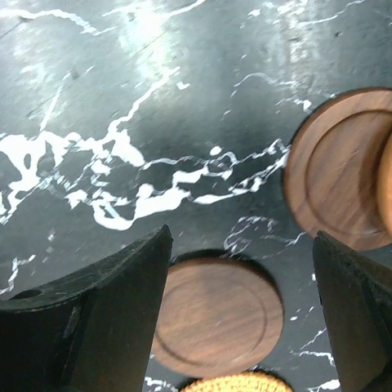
[request] what's the forward distance to the dark wooden disc located at (339,167) from the fingertips along the tool axis
[m] Answer in JSON.
[reply] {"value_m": 0.039}
[request] How far are the tips of the gripper jaws from the smooth dark wooden coaster located at (217,317), in m? Answer in JSON.
[reply] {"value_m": 0.071}
[request] distance left right from fingers to the dark wooden disc located at (339,167), in m? Answer in JSON. Positive means right.
[reply] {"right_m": 0.052}
